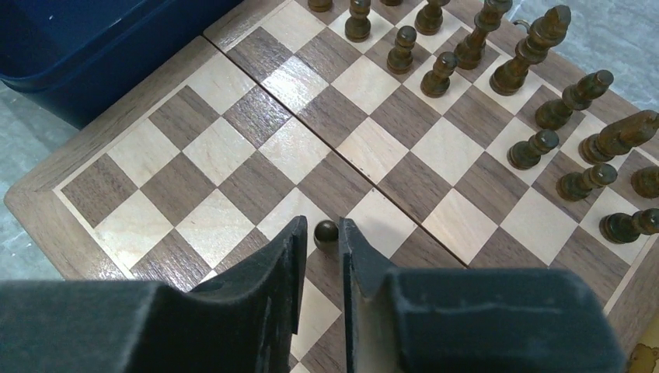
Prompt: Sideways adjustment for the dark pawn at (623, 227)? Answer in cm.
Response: right 14.8

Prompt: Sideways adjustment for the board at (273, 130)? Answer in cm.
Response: left 3.0

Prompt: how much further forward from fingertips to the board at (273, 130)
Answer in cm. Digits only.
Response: 6.5

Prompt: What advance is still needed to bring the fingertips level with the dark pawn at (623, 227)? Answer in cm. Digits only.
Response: 0.9

